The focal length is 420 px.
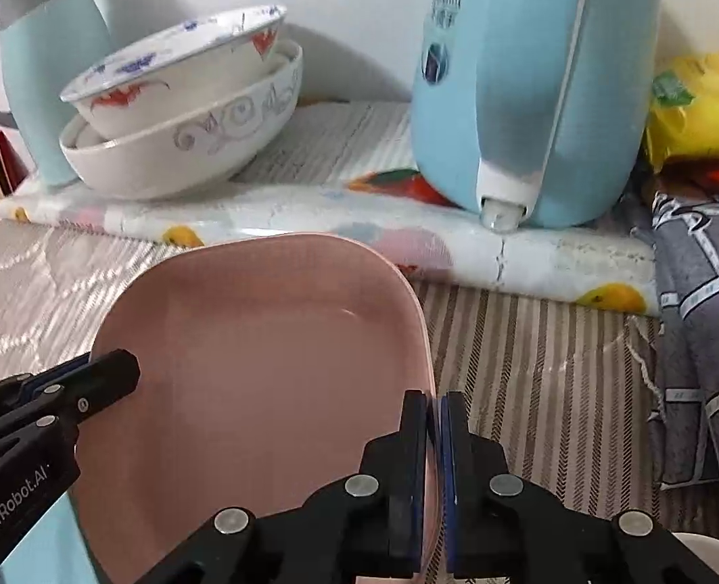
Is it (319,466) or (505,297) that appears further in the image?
(505,297)

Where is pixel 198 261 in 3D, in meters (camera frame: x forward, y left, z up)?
(0.180, 0.074, 0.014)

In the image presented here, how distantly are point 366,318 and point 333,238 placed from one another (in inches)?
1.44

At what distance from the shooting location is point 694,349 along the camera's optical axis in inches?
4.96

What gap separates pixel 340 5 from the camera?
28.7 cm

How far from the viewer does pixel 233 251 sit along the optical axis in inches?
7.02

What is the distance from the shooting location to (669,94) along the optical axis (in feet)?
0.61

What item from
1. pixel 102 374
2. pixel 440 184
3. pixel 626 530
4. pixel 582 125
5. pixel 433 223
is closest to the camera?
pixel 626 530

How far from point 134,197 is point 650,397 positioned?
32.6cm

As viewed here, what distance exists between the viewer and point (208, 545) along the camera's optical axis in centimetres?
6.2

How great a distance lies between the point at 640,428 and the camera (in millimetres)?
154

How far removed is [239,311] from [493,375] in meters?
0.12

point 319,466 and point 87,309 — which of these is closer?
point 319,466

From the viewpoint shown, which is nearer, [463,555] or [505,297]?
[463,555]

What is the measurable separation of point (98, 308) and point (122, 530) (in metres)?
0.16

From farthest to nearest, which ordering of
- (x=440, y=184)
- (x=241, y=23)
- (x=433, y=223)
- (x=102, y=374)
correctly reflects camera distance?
(x=241, y=23) > (x=440, y=184) > (x=433, y=223) > (x=102, y=374)

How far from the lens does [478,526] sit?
6.7 cm

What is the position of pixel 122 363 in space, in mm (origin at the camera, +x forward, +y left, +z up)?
(154, 101, -29)

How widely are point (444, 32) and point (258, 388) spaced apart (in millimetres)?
189

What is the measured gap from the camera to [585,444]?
15.6cm

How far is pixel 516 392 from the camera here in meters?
0.18

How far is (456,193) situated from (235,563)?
208 mm

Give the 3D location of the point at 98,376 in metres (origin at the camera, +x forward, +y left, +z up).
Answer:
(0.140, 0.106, -0.032)
